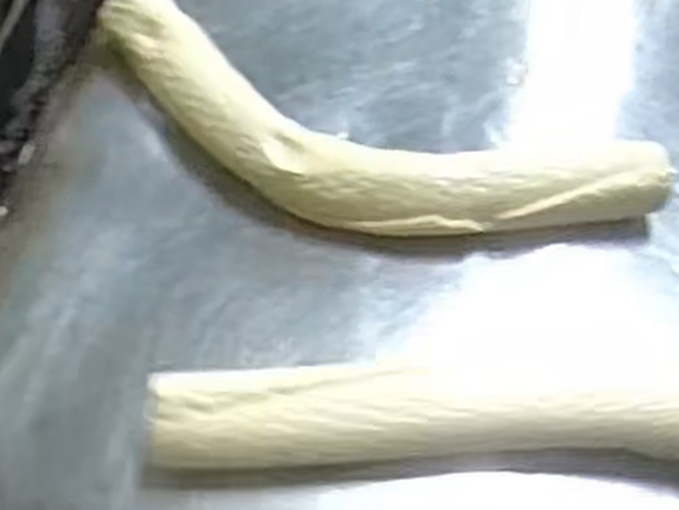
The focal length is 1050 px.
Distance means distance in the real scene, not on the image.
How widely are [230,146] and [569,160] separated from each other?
7.40 inches

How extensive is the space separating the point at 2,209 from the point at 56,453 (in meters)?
0.157

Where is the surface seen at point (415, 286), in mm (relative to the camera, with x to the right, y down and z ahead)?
(42, 17, 575)

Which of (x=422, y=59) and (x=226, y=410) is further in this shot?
(x=422, y=59)

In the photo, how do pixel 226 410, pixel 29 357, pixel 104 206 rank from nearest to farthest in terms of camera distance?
1. pixel 226 410
2. pixel 29 357
3. pixel 104 206

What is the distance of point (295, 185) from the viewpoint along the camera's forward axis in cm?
57.9

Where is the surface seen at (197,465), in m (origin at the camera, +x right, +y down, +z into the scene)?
(-0.066, 0.098, 0.489)

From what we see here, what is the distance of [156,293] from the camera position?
571 mm

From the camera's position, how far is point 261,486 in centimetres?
50.8

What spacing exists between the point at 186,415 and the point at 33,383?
0.103 m

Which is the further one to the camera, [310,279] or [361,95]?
[361,95]

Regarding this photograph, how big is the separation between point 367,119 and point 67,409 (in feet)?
0.811

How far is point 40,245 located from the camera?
1.919 ft

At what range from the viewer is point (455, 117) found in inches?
25.59

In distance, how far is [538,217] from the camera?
1.910 ft

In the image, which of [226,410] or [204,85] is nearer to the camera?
[226,410]

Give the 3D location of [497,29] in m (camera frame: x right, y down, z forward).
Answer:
(0.104, -0.149, 0.691)

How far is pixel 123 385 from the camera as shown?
0.541 metres

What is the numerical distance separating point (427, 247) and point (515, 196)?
57mm

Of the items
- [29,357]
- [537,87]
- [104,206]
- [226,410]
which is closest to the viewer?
[226,410]

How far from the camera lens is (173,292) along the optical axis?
0.572 m

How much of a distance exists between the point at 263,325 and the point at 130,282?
0.256ft

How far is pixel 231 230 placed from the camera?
595mm
